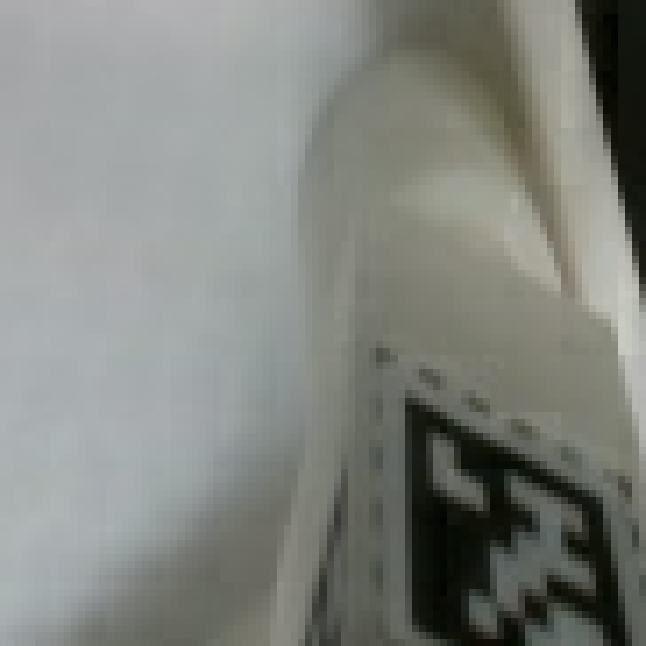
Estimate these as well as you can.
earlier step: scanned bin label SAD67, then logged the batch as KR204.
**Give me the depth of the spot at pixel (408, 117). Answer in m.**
0.143m

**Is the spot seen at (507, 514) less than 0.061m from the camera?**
no

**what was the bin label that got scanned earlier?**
the bin label scanned earlier was SAD67.

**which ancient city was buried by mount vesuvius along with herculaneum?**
pompeii

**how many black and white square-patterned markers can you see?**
just one

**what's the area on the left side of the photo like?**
it's a plain, pale grey-white area that looks blurry.

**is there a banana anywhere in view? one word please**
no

